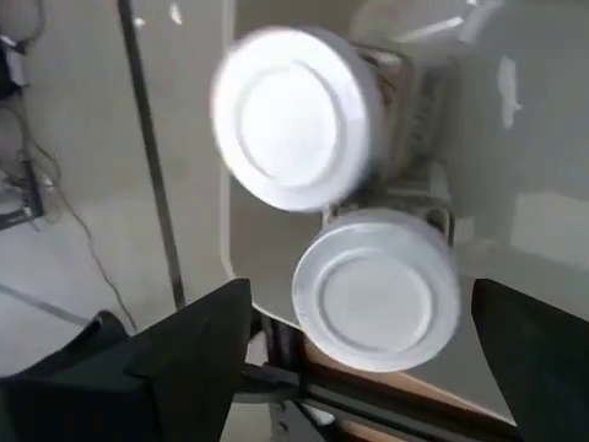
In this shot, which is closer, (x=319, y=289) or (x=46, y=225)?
(x=319, y=289)

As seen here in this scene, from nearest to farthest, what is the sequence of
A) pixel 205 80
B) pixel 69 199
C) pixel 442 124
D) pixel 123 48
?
pixel 442 124 → pixel 205 80 → pixel 123 48 → pixel 69 199

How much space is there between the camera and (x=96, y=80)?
1563mm

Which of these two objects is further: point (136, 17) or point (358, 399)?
point (136, 17)

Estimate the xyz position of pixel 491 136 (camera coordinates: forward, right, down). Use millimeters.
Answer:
(168, 87, -37)

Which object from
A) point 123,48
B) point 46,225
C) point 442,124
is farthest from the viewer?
point 46,225

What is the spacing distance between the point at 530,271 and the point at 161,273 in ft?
5.70

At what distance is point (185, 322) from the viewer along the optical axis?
0.08 m

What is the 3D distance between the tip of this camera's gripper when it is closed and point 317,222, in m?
0.09

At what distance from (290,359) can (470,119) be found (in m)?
0.17

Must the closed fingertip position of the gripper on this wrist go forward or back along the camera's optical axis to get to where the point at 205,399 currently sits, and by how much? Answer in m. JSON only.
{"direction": "back", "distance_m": 0.031}

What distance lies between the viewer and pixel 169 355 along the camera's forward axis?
0.07 m

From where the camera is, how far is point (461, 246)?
188 mm

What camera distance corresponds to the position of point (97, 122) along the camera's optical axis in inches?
64.72

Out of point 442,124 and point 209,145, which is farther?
point 209,145

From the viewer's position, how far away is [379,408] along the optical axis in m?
0.23

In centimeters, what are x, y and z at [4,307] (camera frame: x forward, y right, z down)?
(276.2, -188.7, 56.7)

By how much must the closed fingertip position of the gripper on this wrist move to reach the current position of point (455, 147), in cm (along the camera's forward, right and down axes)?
(6.9, 5.4, -5.4)

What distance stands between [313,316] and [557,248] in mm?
134

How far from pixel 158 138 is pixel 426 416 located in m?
1.45

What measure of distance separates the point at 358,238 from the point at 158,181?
1584 mm

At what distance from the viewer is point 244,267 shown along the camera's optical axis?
0.16 m

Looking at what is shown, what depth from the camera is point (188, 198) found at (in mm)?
1522

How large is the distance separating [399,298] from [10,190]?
255.7 centimetres

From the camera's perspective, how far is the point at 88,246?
1984mm

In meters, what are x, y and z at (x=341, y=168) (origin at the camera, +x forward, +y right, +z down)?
(0.092, 0.011, -0.012)

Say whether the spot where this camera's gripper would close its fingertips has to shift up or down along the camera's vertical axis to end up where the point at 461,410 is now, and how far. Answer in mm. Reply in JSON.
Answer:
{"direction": "down", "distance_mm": 89}
